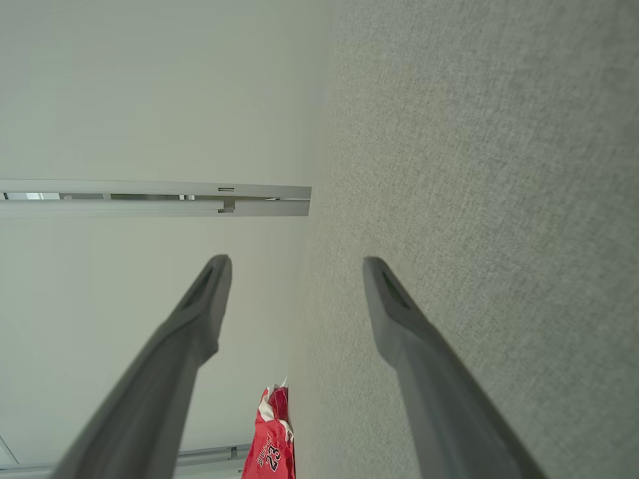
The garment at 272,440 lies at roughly 59.8 cm from the camera.
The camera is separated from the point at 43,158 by 60.9 cm.
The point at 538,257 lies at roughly 12.5 cm from the camera.
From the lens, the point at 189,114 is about 64.1 cm away.
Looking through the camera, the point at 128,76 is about 58.3 cm away.
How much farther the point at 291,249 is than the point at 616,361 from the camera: 74.4 cm.
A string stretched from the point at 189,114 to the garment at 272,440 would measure 65.3 cm.
